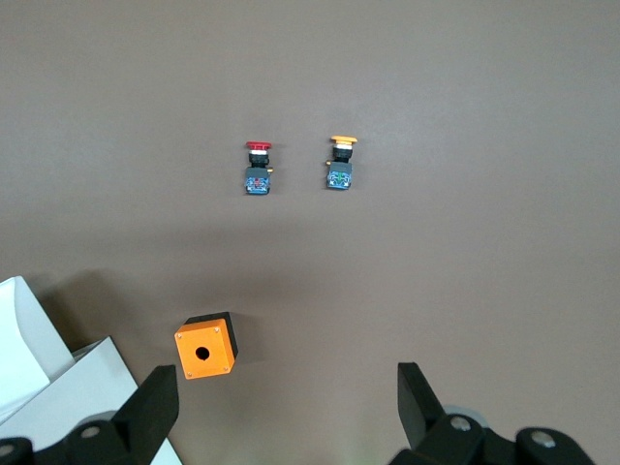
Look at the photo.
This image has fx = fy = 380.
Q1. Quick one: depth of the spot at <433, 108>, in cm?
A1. 56.6 cm or so.

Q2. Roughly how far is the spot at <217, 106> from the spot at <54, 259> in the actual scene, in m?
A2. Estimated: 0.370 m.

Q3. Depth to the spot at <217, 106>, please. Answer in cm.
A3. 57.0 cm from the camera.

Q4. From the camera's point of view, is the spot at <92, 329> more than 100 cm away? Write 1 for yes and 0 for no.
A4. 0

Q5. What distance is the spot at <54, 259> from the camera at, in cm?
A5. 61.4 cm from the camera.

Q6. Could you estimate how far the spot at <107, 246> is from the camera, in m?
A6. It's roughly 0.609 m from the lens.

